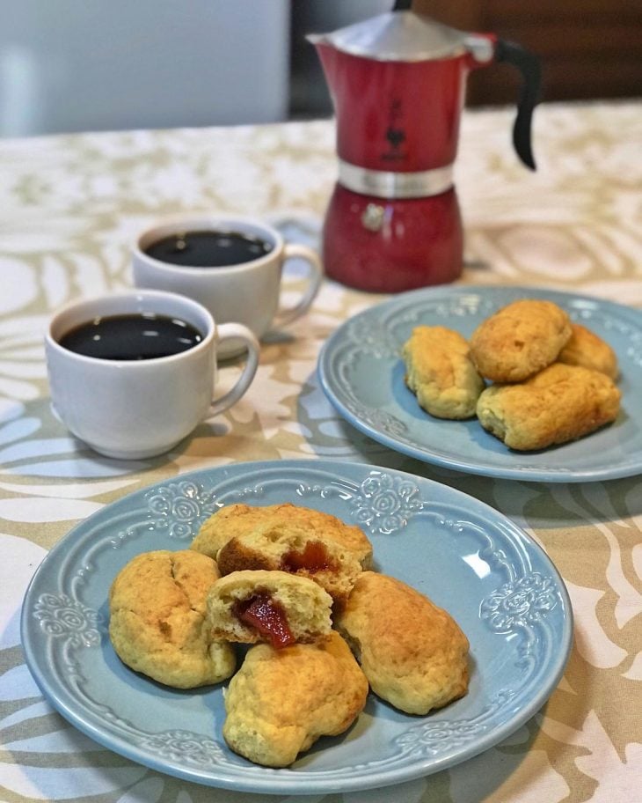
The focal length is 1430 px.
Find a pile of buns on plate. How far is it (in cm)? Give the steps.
Pixel: (283, 627)
Opposite edges: (112, 590), (465, 666)
Apparent span = sqrt((465 - 112)^2 + (666 - 590)^2) = 361 px
True span ≈ 13.5 cm
Distance from the camera = focal length * true span / apparent span = 1430 * 13.5 / 361 = 53.5 cm
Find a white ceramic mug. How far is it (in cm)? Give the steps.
Pixel: (140, 385)
Opposite edges: (50, 390), (258, 358)
Apparent span = sqrt((258 - 50)^2 + (390 - 358)^2) = 210 px
True span ≈ 9.7 cm
Distance from the camera = focal length * true span / apparent span = 1430 * 9.7 / 210 = 66.1 cm
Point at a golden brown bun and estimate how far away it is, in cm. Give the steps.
Pixel: (280, 517)
Opposite edges: (202, 524), (364, 534)
Apparent span = sqrt((364 - 202)^2 + (534 - 524)^2) = 162 px
True span ≈ 6.5 cm
Distance from the camera = focal length * true span / apparent span = 1430 * 6.5 / 162 = 57.4 cm
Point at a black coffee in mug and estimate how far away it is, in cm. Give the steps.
Pixel: (132, 337)
Opposite edges: (58, 341), (202, 335)
Apparent span = sqrt((202 - 58)^2 + (341 - 335)^2) = 144 px
True span ≈ 6.9 cm
Distance from the camera = focal length * true span / apparent span = 1430 * 6.9 / 144 = 68.5 cm
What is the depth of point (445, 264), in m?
0.863
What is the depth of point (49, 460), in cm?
67.4
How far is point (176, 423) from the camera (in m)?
0.662
